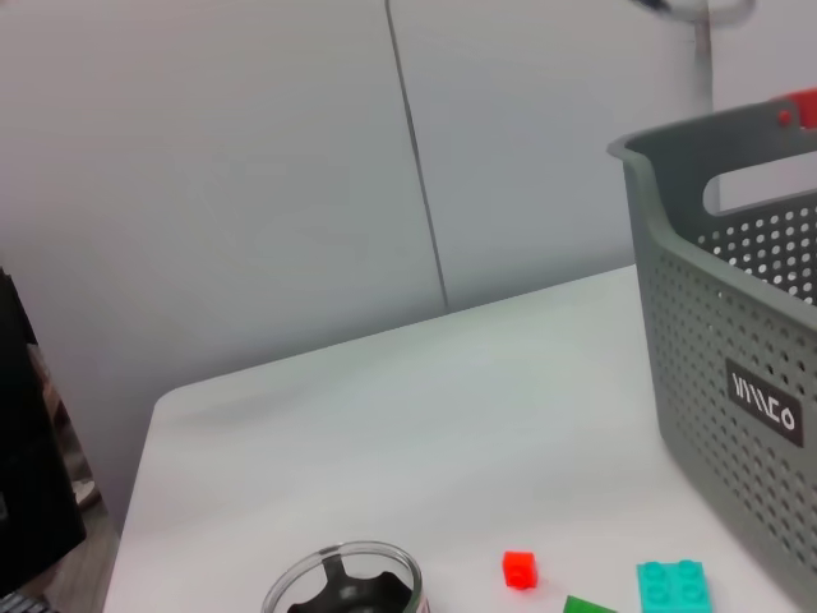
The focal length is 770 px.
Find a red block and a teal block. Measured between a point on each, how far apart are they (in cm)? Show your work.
Red block: at (517, 562), depth ≈ 40.4 cm
Teal block: at (673, 588), depth ≈ 37.5 cm
Gap across the image ≈ 7.1 cm
Depth gap = 40.4 − 37.5 = 2.9 cm
Distance = √(gap across the image² + depth gap²) = √(7.1² + 2.9²) = 7.7 cm
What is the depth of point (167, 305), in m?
0.766
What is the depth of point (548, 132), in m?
0.775
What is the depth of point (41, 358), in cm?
75.4
